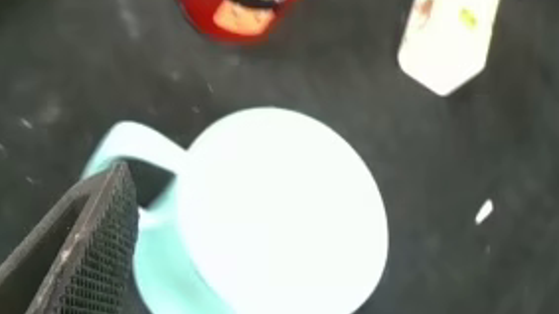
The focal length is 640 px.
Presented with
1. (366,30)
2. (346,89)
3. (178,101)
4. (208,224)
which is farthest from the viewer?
(366,30)

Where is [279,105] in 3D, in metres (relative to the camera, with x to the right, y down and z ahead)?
(0.001, -0.028, 0.353)

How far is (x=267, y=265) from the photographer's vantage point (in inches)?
8.31

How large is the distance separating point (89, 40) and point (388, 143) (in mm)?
174

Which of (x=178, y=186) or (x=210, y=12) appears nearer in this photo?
(x=178, y=186)

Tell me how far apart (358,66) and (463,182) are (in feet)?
0.319

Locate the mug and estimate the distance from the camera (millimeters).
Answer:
(263,230), 215 millimeters

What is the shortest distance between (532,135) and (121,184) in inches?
15.03

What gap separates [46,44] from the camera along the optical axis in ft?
1.008

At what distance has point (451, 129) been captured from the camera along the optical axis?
40.5cm

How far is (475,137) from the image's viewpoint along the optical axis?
16.19 inches

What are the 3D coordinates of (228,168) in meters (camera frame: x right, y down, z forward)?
(-0.017, 0.004, 0.217)

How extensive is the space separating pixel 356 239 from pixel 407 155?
0.163 meters

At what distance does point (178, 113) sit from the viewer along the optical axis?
32.4 centimetres

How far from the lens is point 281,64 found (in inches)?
14.33

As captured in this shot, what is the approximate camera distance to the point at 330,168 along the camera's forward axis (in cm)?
23.4

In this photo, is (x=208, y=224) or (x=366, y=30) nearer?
(x=208, y=224)

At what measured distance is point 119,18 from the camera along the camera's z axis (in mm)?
329
